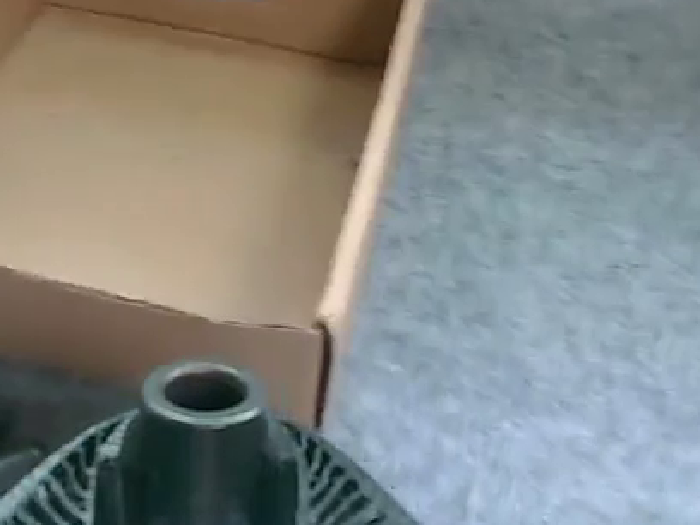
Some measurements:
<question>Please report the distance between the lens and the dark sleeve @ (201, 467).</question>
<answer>About 4.3 in from the camera.</answer>
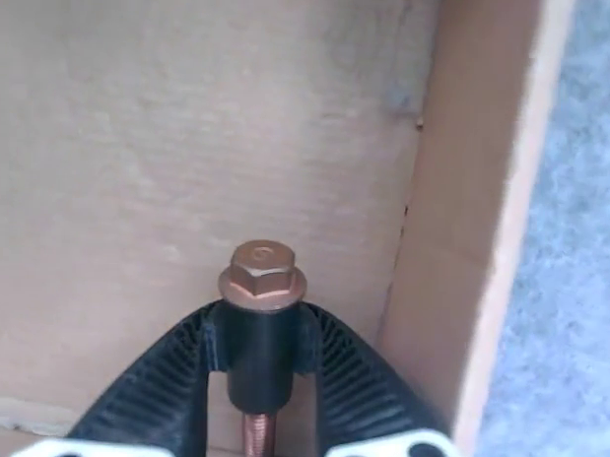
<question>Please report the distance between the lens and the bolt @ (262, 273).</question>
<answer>About 4.3 in from the camera.</answer>
